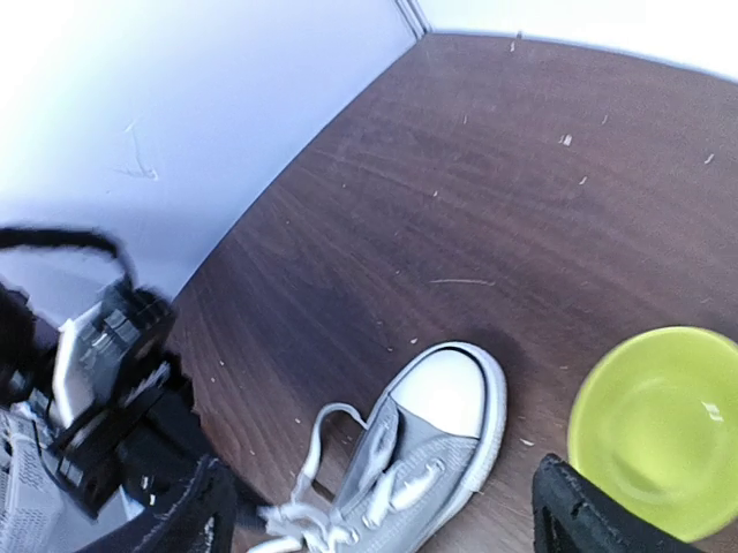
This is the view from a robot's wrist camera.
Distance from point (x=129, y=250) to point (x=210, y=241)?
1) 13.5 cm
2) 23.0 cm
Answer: 1) 13.5 cm
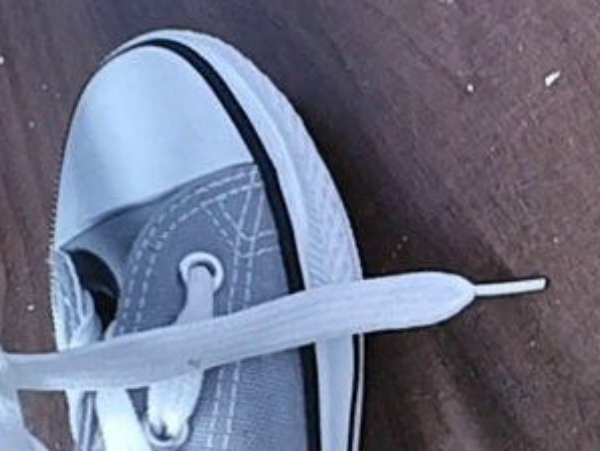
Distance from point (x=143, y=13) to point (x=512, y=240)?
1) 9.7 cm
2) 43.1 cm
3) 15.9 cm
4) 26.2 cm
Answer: 3) 15.9 cm
